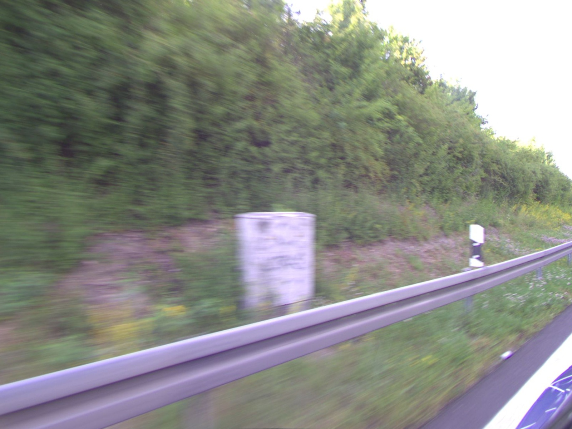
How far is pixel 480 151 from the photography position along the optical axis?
16.7 meters

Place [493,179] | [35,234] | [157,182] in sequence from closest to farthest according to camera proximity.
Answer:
1. [35,234]
2. [157,182]
3. [493,179]

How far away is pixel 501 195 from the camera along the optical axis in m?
21.4

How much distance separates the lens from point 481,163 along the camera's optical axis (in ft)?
58.6

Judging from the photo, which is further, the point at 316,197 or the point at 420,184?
the point at 420,184

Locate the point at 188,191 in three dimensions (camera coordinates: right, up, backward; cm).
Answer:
(-195, 44, -701)

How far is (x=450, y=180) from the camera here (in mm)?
14521

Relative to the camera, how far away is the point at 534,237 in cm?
1531

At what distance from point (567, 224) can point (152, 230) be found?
30349mm

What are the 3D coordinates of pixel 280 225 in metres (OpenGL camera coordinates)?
(-0.07, -0.14, -4.88)

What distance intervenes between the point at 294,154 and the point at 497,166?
52.5 feet

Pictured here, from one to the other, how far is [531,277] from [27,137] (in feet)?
30.3

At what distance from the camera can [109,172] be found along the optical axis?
6.08m

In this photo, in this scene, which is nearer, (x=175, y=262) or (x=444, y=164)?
(x=175, y=262)

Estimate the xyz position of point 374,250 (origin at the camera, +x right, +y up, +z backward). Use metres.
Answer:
(2.02, -0.80, -8.24)

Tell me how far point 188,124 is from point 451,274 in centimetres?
694

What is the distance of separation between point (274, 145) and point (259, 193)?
107cm

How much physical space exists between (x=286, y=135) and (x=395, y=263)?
376 cm

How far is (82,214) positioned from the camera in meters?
5.18

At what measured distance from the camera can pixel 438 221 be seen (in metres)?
11.1

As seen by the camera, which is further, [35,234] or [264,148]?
[264,148]

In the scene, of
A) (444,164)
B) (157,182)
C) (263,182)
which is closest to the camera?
(157,182)

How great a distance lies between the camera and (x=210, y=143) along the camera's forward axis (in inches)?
301
